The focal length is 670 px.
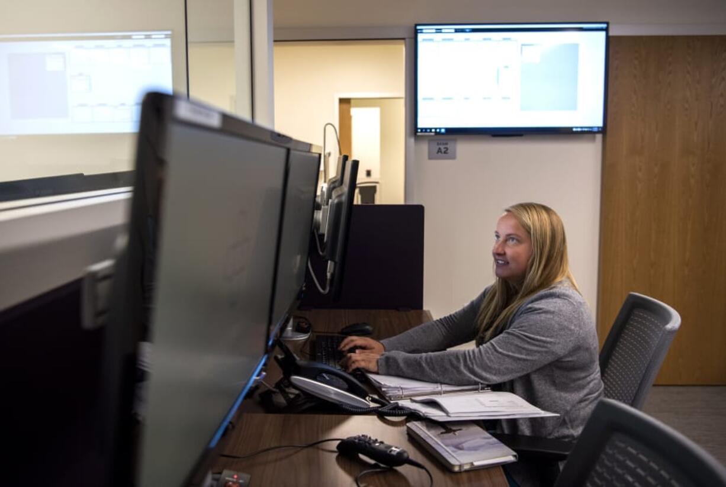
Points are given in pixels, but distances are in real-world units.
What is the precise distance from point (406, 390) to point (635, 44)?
3.08 metres

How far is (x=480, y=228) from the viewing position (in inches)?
157

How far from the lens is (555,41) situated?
3.80 m

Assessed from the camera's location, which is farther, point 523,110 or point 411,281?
point 523,110

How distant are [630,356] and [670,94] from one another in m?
2.56

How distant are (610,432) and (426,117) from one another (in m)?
2.96

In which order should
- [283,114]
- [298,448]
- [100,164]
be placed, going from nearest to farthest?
[298,448], [100,164], [283,114]

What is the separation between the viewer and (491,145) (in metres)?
3.91

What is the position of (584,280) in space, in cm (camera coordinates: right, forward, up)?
(134, 402, -23)

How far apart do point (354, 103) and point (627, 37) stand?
458cm

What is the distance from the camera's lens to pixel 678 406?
3.70m

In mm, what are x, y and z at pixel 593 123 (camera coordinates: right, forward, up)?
(1332, 3840, 691)

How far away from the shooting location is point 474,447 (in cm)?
124

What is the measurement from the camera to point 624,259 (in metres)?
3.96

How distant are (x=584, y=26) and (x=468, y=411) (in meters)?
3.06

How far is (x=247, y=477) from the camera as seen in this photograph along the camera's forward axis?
108 cm

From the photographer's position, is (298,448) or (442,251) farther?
(442,251)

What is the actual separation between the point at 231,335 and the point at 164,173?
0.41 meters

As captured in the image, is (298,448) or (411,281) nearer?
(298,448)

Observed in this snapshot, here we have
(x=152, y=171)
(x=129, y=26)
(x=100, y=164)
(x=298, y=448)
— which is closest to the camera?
(x=152, y=171)

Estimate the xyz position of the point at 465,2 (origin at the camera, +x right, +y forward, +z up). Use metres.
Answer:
(0.59, 3.81, 1.38)

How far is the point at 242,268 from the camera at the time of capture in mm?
849

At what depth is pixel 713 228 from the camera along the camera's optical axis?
395cm
